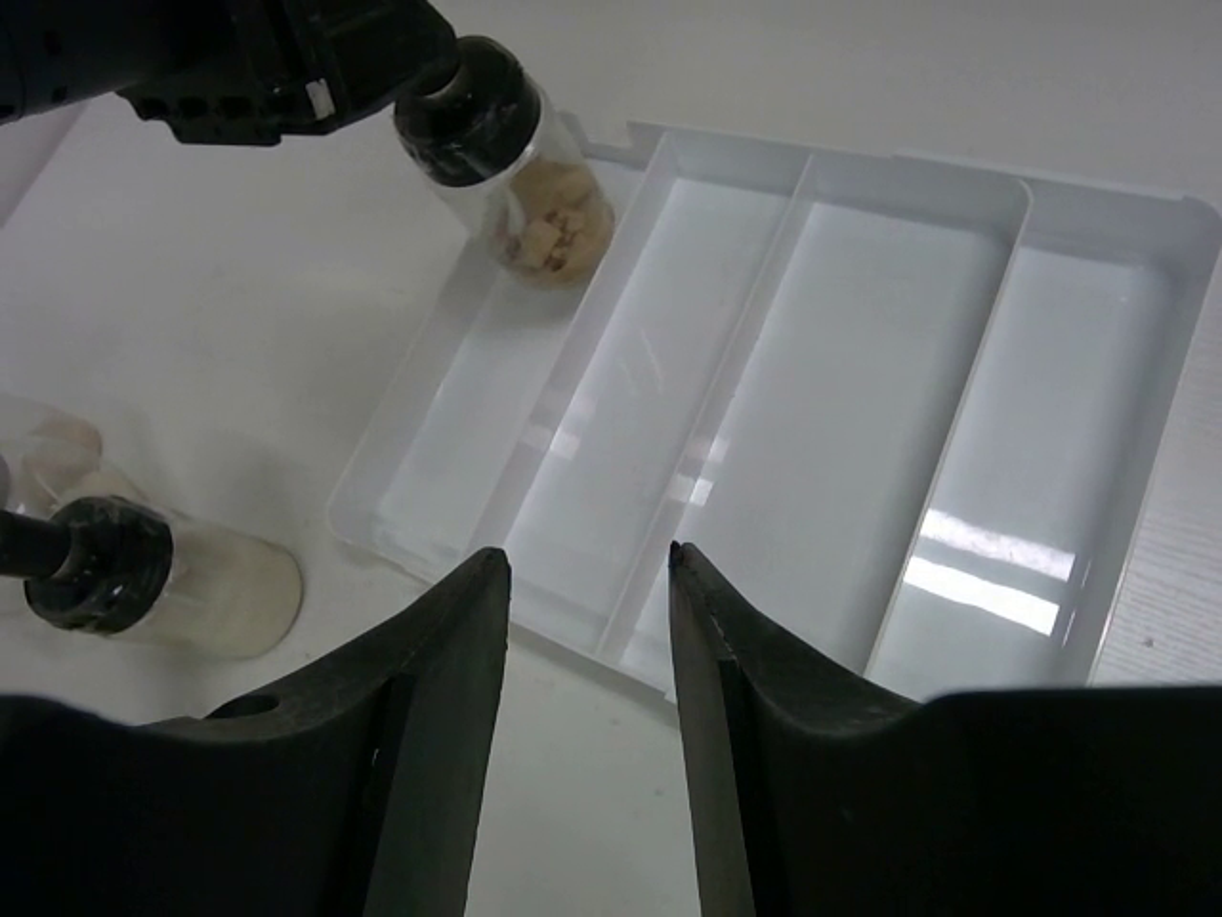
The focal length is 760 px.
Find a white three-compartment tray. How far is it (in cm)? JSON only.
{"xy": [881, 381], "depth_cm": 34.7}
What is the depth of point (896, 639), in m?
0.31
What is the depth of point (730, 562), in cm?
33.9
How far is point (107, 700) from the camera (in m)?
0.41
